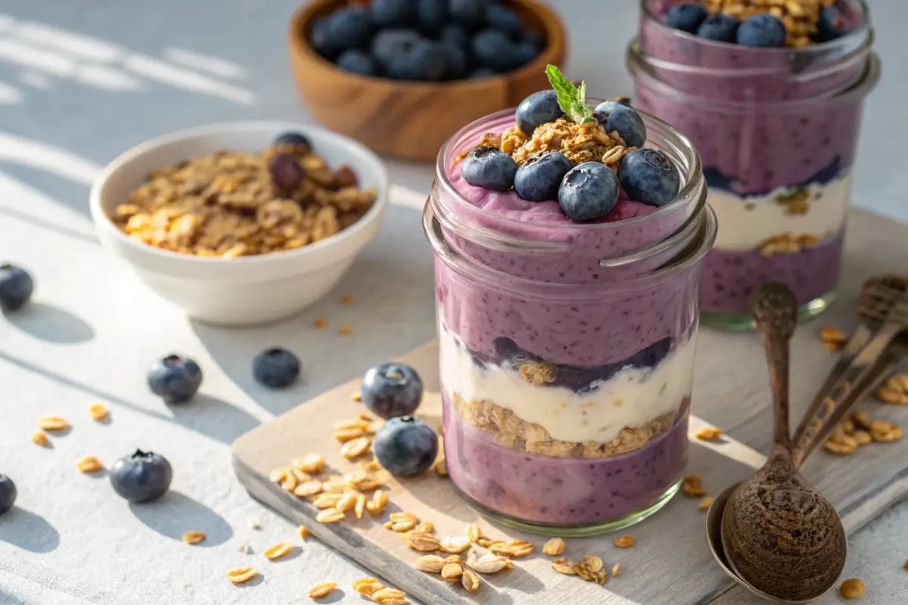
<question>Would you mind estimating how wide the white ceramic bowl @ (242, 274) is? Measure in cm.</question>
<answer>9.6</answer>
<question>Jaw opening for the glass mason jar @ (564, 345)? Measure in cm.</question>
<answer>6.8</answer>
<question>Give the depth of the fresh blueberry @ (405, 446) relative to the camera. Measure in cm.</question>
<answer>56.0</answer>
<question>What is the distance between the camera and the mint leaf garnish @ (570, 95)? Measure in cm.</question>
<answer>51.1</answer>
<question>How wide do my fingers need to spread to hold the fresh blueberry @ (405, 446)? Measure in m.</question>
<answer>0.018</answer>
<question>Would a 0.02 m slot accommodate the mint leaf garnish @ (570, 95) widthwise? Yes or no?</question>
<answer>Yes.</answer>
